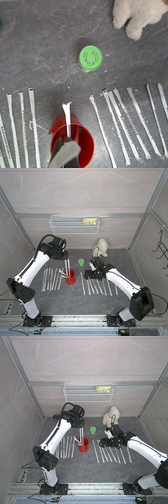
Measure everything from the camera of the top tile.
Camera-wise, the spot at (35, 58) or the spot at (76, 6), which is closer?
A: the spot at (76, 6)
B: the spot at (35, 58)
B
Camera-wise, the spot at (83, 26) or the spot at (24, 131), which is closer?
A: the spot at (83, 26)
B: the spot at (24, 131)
B
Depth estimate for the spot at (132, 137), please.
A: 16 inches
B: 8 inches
A
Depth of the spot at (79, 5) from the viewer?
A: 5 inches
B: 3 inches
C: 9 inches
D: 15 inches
D
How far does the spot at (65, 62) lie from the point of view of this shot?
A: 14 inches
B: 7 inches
A
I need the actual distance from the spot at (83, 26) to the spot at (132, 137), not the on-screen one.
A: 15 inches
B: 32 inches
A
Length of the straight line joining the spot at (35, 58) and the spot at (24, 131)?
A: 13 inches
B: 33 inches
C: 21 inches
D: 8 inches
D
